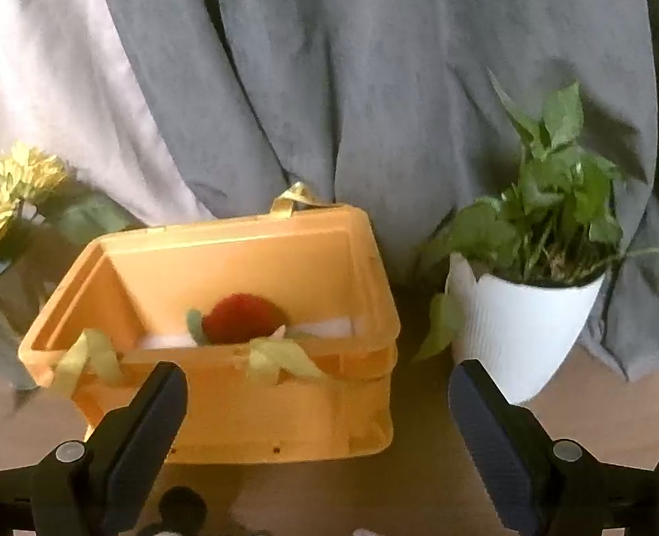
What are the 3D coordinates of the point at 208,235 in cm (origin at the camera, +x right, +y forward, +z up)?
(-12.0, 40.1, 3.2)

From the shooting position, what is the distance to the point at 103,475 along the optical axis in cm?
6.5

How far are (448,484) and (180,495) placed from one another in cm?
21.0

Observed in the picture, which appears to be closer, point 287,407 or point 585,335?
point 287,407

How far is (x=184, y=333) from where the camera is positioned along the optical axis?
0.460 m

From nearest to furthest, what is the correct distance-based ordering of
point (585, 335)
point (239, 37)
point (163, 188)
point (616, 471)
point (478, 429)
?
point (616, 471), point (478, 429), point (239, 37), point (585, 335), point (163, 188)

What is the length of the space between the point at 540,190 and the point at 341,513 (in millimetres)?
282

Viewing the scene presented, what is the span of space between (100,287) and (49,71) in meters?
0.233

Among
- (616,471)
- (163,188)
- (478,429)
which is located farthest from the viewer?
(163,188)

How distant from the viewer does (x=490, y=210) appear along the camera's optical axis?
266 mm

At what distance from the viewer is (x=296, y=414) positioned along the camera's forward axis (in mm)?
306

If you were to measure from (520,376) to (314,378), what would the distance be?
199 millimetres

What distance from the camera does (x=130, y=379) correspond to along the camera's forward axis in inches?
10.05

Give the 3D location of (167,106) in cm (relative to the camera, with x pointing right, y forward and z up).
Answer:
(-16.3, 37.6, 16.2)

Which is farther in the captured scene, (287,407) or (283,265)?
(283,265)

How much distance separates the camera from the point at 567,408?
0.345m

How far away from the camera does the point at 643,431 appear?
0.301m

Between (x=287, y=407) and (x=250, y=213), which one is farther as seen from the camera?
(x=250, y=213)

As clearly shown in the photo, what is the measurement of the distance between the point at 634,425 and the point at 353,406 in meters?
0.288

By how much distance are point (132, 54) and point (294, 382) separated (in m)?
0.394

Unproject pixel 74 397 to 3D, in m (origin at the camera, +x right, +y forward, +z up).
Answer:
(-0.198, 0.272, -0.104)

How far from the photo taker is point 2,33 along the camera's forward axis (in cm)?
29.0

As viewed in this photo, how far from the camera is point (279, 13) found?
31.8 cm
